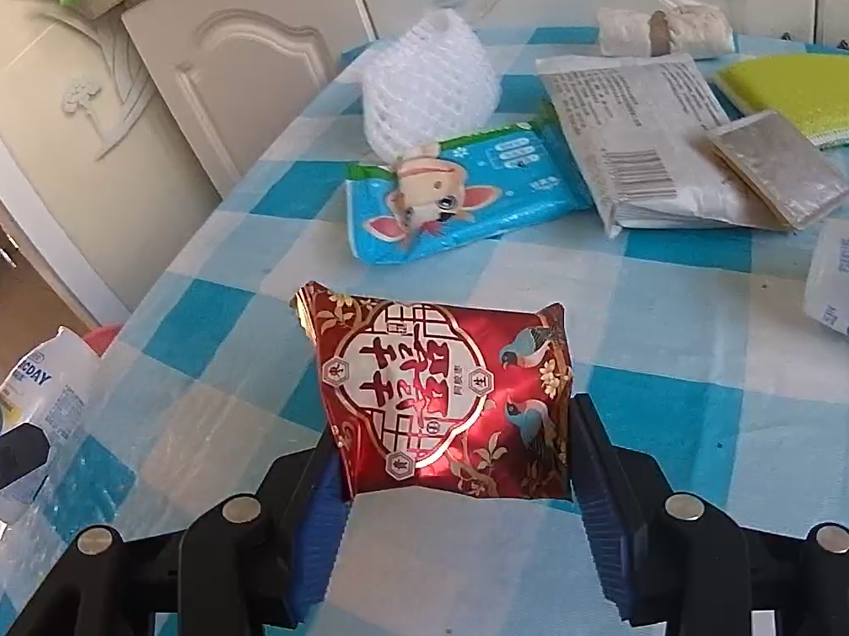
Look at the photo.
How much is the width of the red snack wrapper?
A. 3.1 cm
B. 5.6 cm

B

